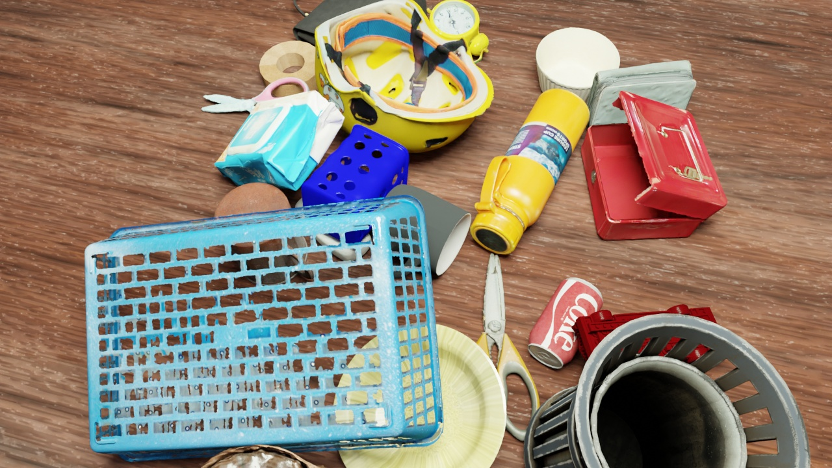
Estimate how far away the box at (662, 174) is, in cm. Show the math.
Edges: (629, 92), (629, 239)
Actual span parallel to the image plane ≈ 18.7 cm
Span in pixels = 239 - 92 = 147 px
Focal length ≈ 600 px
Distance from the camera = focal length · actual span / span in pixels = 600 · 18.7 / 147 = 76.3 cm
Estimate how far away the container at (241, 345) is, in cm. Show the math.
Edges: (85, 327), (436, 327)
Actual span parallel to the image plane ≈ 35.1 cm
Span in pixels = 436 - 85 = 351 px
Distance from the camera = focal length · actual span / span in pixels = 600 · 35.1 / 351 = 60.0 cm
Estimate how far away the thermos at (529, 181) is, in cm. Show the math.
Edges: (568, 91), (486, 249)
Actual span parallel to the image plane ≈ 23.0 cm
Span in pixels = √((568 - 486)² + (249 - 91)²) = 178 px
Distance from the camera = focal length · actual span / span in pixels = 600 · 23.0 / 178 = 77.5 cm
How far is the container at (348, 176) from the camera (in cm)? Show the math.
Edges: (371, 130), (305, 206)
Actual span parallel to the image plane ≈ 12.3 cm
Span in pixels = √((371 - 305)² + (206 - 130)²) = 101 px
Distance from the camera = focal length · actual span / span in pixels = 600 · 12.3 / 101 = 73.1 cm
